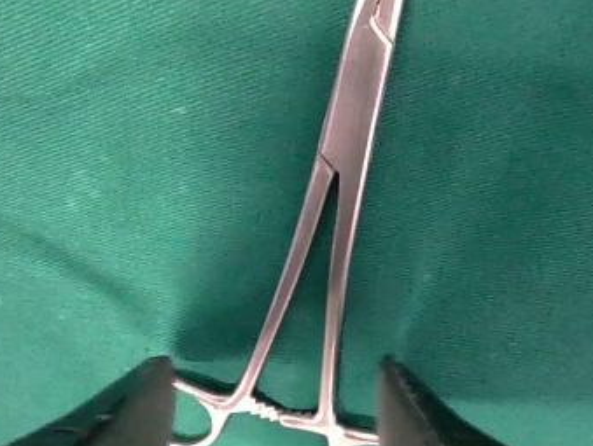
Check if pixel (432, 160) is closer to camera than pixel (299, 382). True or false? True
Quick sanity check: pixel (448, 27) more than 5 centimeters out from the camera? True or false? True
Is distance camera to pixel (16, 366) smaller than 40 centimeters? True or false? True
